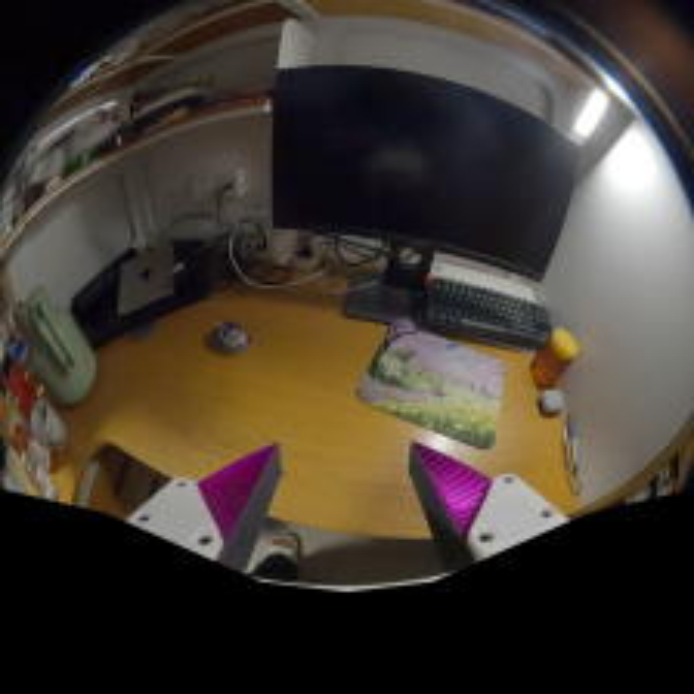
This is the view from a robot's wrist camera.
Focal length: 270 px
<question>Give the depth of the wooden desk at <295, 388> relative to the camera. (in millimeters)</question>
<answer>458 mm from the camera.</answer>
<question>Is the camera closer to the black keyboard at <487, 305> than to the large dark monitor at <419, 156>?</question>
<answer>no</answer>
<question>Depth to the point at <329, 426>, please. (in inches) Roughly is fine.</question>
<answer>Roughly 16 in.</answer>
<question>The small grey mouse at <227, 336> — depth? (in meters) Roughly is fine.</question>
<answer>It's roughly 0.48 m from the lens.</answer>
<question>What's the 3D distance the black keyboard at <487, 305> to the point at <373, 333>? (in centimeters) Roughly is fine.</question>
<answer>They're about 28 cm apart.</answer>
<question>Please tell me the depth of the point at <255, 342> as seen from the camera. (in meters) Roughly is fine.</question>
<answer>Somewhere near 0.52 m.</answer>
